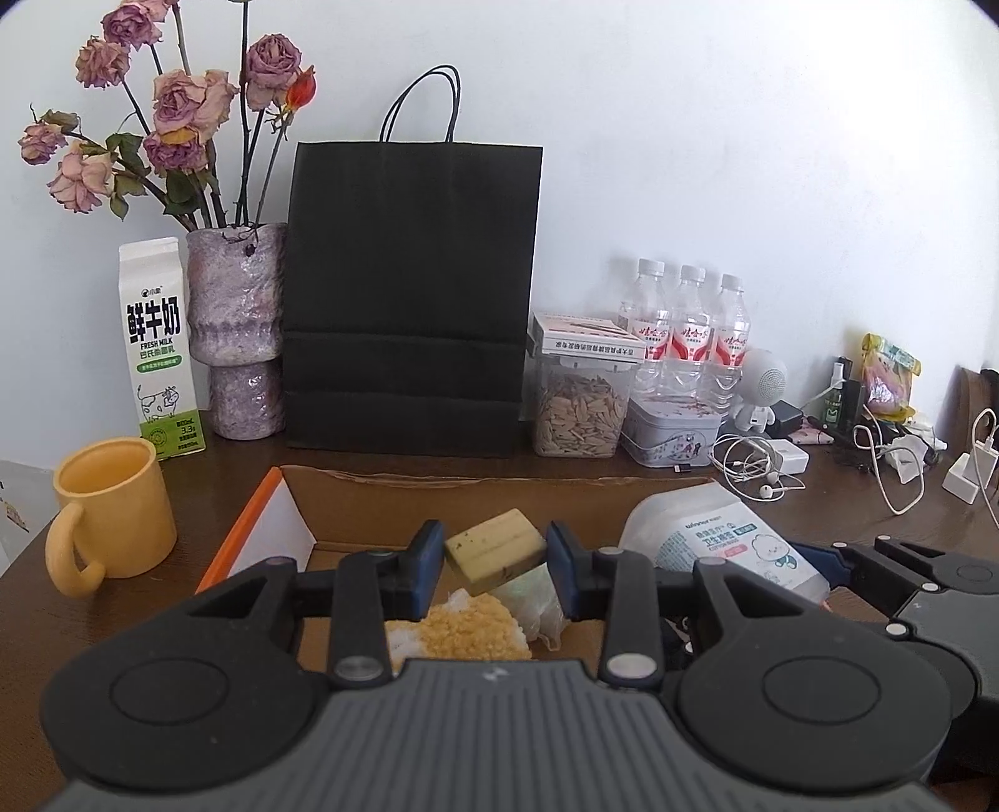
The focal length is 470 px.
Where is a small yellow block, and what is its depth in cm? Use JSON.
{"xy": [501, 548], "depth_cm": 13.4}
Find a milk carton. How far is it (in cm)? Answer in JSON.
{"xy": [150, 277], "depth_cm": 35.1}
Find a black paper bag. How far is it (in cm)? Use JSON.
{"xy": [411, 255], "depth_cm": 42.8}
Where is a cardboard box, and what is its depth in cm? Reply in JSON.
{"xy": [313, 517], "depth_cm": 31.6}
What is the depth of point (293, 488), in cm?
30.5
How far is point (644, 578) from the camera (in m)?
0.088
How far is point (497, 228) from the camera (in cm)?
41.9
